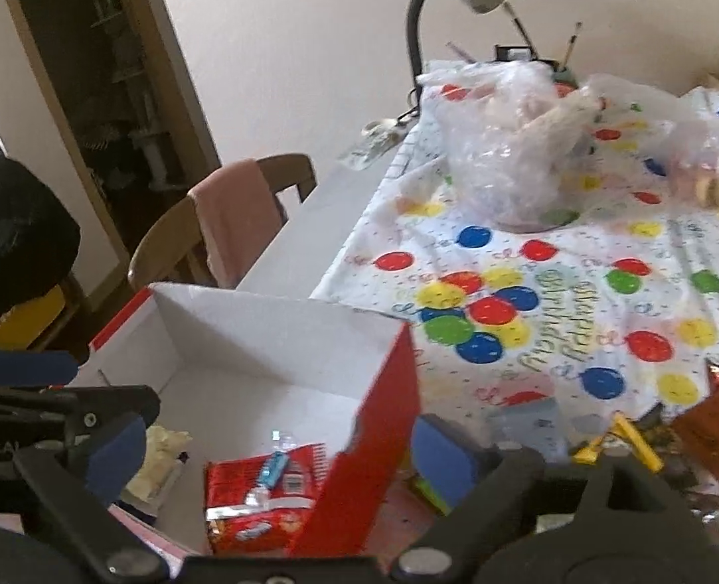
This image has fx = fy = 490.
Is point (10, 319) further back in the scene than the red packets near (269, 497)? (Y/N) -> Y.
Is point (385, 495) further back in the scene than point (241, 571)? (Y/N) -> Y.
Is point (210, 109) further back in the scene than point (687, 131)? (Y/N) -> Y.
Is point (183, 322) further back in the scene than point (391, 40)? (Y/N) -> N.
What's the as-the-crow-flies distance from point (241, 571) to the red packets near (269, 497)? In cm, please. -> 30.3
